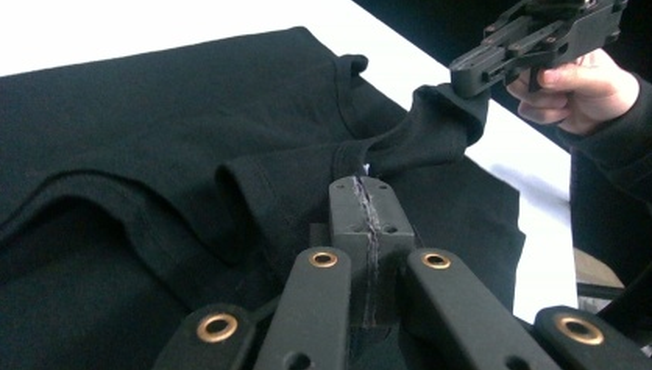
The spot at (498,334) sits 5.1 cm from the camera.
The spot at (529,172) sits 41.6 cm from the camera.
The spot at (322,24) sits 44.6 cm from the camera.
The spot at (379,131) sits 32.2 cm from the camera.
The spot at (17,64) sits 20.6 cm from the camera.
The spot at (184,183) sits 17.7 cm from the camera.
